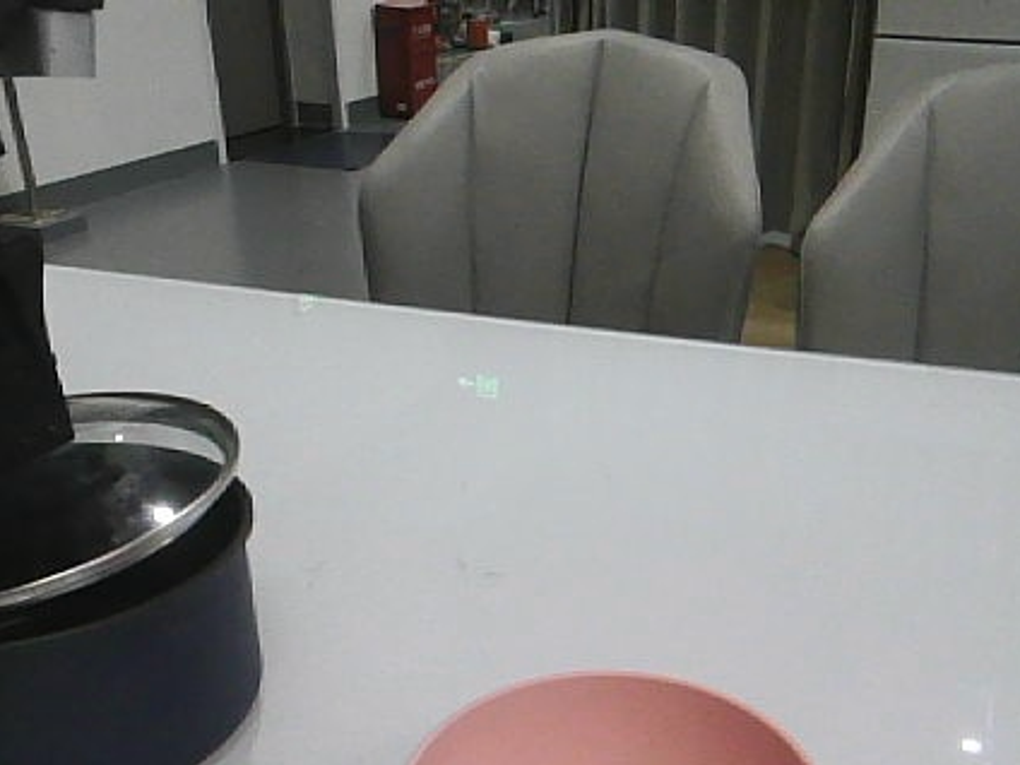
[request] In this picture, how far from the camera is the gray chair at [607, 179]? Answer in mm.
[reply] That's 1373 millimetres.
